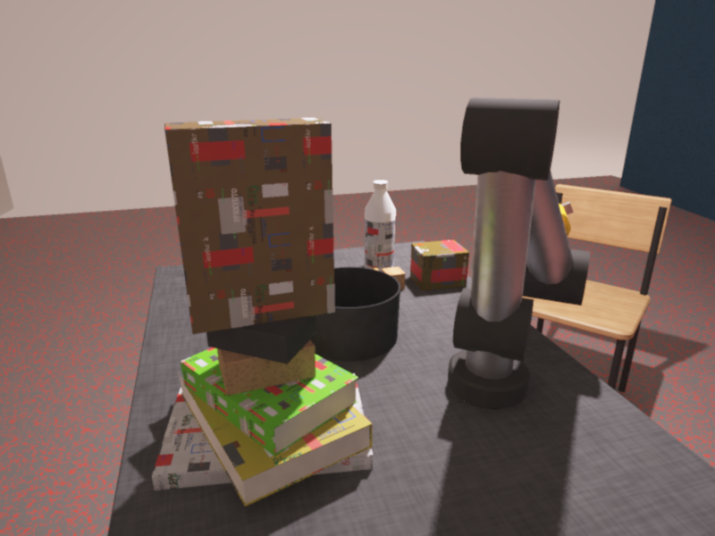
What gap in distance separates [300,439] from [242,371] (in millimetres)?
99

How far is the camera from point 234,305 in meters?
0.56

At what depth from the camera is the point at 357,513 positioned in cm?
54.3

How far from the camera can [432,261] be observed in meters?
1.05

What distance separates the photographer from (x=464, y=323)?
0.69 m

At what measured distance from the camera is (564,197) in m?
2.14

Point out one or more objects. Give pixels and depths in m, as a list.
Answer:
- pot (362,323): 0.794 m
- box (254,219): 0.535 m
- bottle (379,229): 1.113 m
- book (275,405): 0.568 m

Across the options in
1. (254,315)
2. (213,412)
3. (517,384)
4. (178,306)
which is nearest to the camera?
(254,315)

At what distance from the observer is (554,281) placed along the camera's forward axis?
2.561 feet

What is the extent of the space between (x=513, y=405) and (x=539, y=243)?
0.734 ft

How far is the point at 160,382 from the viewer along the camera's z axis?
764 millimetres

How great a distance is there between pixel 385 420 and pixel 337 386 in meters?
0.12

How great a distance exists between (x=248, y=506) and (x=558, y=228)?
0.51 meters

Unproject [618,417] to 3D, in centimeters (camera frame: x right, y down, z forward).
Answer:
(34.9, 20.0, 68.9)

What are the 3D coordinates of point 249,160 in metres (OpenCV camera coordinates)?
(-0.107, -0.107, 0.512)

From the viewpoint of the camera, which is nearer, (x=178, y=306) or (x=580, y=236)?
(x=178, y=306)

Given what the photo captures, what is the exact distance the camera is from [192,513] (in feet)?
1.78

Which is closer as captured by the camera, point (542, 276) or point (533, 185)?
point (533, 185)
